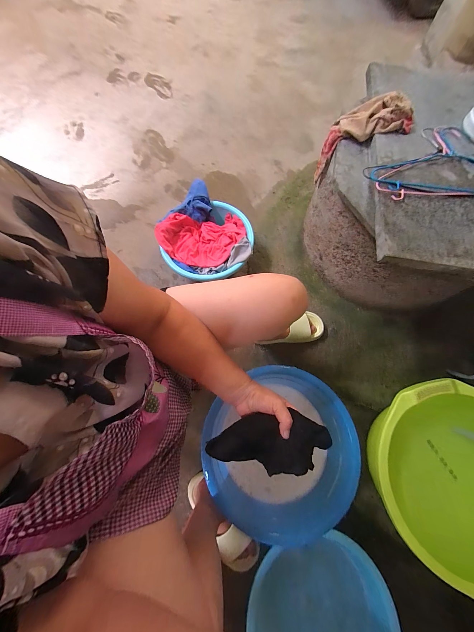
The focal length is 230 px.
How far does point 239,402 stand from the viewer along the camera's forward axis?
0.386m

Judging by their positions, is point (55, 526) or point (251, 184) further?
point (251, 184)

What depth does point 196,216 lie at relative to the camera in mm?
827

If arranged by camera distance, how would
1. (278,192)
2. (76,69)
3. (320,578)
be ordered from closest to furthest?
1. (320,578)
2. (278,192)
3. (76,69)

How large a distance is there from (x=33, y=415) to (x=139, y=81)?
166.1 centimetres

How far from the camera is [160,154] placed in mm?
1068

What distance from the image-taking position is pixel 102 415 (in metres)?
0.205

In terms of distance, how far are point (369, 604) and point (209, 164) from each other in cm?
156.6

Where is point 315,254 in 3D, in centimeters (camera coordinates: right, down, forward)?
(27.4, -21.6, 79.1)

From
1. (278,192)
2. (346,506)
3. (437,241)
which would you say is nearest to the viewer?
(437,241)

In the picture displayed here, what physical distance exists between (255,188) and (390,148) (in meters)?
0.600

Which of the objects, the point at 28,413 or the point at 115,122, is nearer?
the point at 28,413

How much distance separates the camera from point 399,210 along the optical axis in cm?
48.1

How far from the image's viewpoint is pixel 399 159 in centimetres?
53.7

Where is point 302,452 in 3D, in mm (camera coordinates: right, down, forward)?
(105, 220, 365)

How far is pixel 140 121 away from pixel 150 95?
7.99 inches

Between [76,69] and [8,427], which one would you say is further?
[76,69]

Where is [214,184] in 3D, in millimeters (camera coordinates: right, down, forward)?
(-106, -613, 1056)

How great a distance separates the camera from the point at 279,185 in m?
1.019

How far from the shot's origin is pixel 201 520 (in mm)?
501

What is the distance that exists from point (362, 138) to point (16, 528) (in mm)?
860

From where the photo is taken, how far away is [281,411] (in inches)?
14.47

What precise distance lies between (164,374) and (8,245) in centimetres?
26.1
